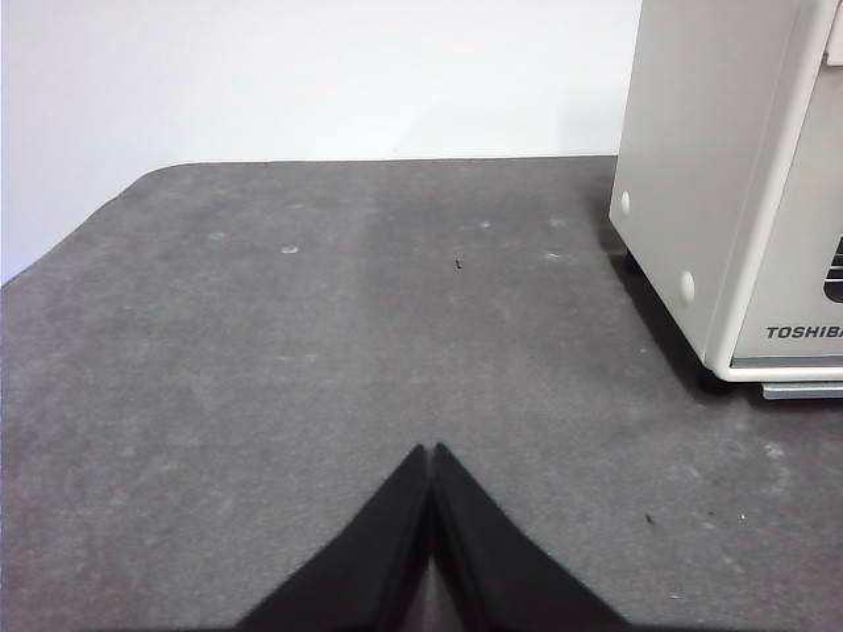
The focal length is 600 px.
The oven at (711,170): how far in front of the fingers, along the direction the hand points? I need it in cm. approximately 20 cm
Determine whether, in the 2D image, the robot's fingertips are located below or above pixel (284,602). above
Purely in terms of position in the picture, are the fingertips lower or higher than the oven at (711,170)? lower
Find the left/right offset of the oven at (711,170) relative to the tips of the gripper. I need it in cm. right: 14 cm
